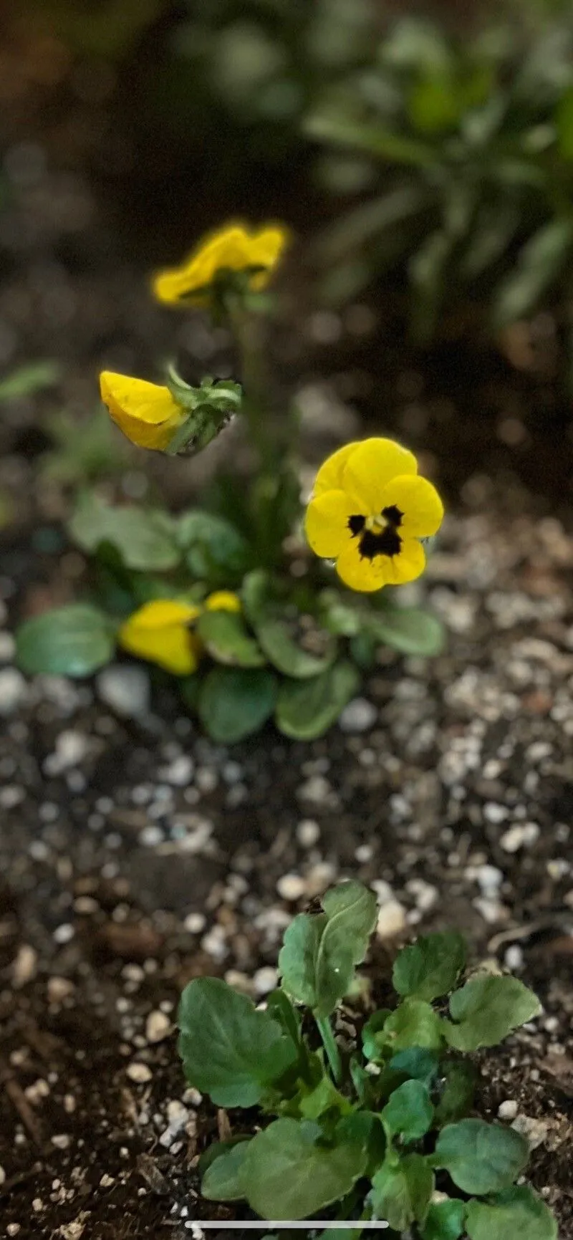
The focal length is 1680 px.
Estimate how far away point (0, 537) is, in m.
0.616
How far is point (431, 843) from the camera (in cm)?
50.3
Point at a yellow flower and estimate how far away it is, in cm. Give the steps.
Pixel: (372, 513)
Opposite edges: (366, 439), (379, 589)
Span in the image = sqrt((379 - 366)^2 + (589 - 439)^2) = 151 px
Physical span ≈ 3.8 cm
Distance from the camera = focal length * physical span / span in the image = 1680 * 3.8 / 151 = 42.3 cm
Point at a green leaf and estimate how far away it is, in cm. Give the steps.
Pixel: (328, 946)
Opposite edges: (299, 1002), (361, 883)
Span in the image = sqrt((361 - 299)^2 + (1002 - 883)^2) = 134 px
Physical span ≈ 3.4 cm
Distance from the camera = focal length * physical span / span in the image = 1680 * 3.4 / 134 = 42.6 cm
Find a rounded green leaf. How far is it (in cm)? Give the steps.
Pixel: (230, 1044)
Opposite edges: (189, 983), (263, 1092)
Span in the image = sqrt((263 - 189)^2 + (1092 - 983)^2) = 132 px
Physical span ≈ 3.3 cm
Distance from the camera = focal length * physical span / span in the image = 1680 * 3.3 / 132 = 42.0 cm
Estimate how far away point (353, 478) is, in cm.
42.3
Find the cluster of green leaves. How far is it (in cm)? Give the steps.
Pixel: (244, 645)
Opposite edges: (25, 622), (434, 652)
Span in the image = sqrt((434 - 25)^2 + (652 - 622)^2) = 410 px
Physical span ≈ 12.9 cm
Distance from the camera = focal length * physical span / span in the image = 1680 * 12.9 / 410 = 52.9 cm
